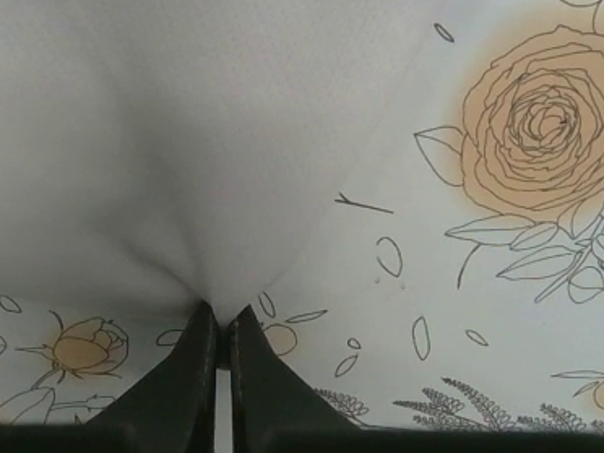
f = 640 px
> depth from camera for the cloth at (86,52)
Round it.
12 centimetres
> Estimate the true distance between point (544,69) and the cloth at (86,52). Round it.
9 centimetres
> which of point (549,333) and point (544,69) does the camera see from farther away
Point (549,333)
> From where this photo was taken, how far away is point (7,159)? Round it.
13 centimetres
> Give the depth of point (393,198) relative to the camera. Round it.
14 centimetres
